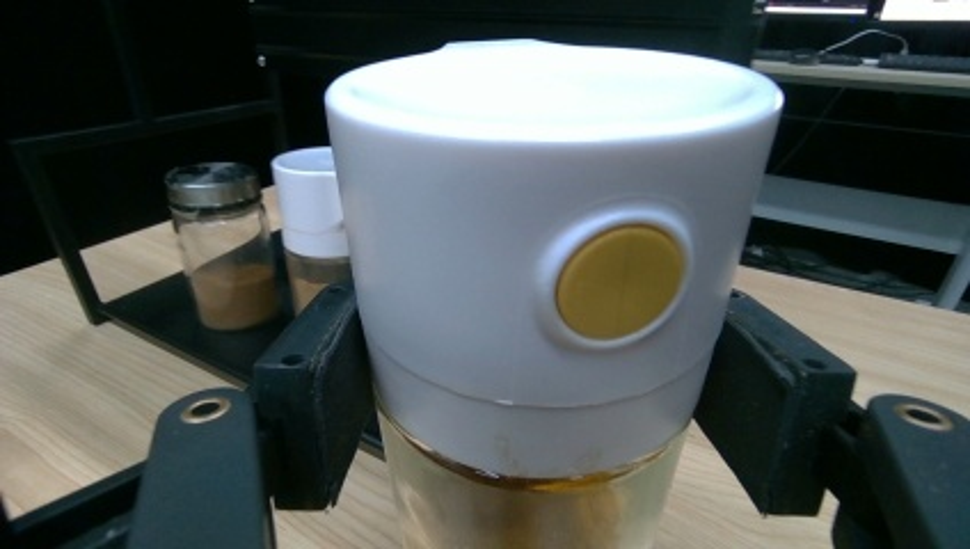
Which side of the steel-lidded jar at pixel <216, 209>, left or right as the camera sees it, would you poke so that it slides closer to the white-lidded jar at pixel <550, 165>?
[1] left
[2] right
1
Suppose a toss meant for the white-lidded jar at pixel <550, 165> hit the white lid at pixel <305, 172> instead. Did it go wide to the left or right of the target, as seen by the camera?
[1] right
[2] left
2
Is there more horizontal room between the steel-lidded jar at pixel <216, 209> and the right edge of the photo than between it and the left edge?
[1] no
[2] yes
2
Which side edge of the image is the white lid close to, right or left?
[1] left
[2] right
1
